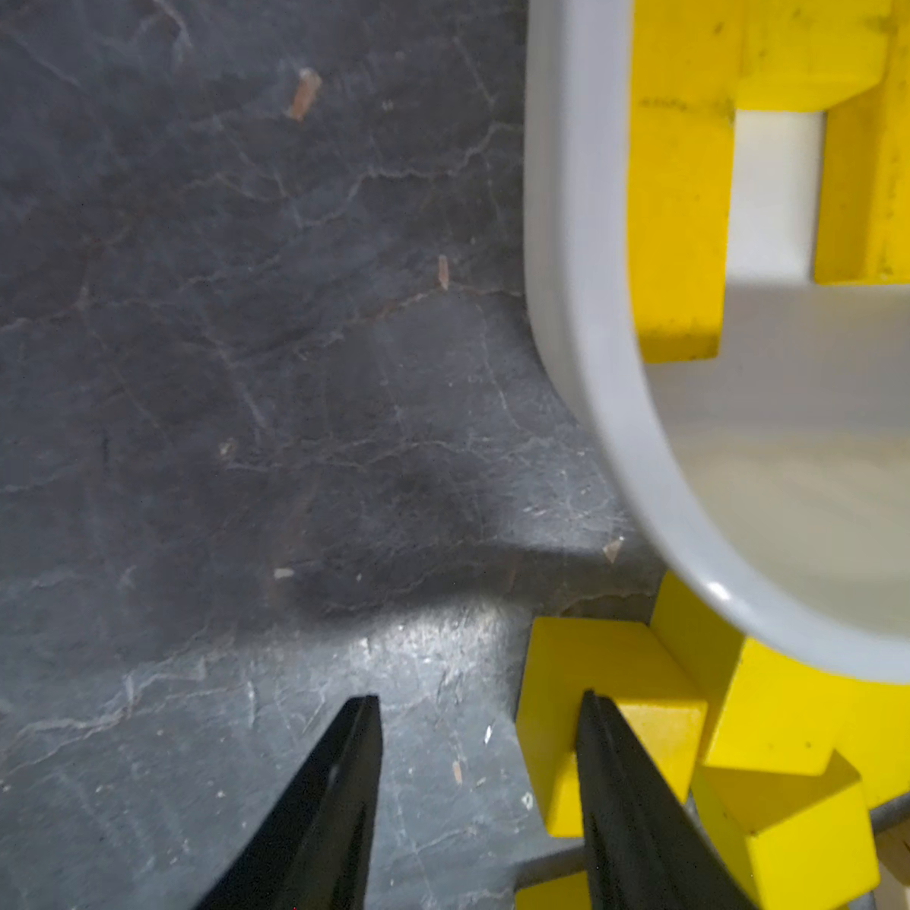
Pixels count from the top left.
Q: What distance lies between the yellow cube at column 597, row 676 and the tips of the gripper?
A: about 28 millimeters
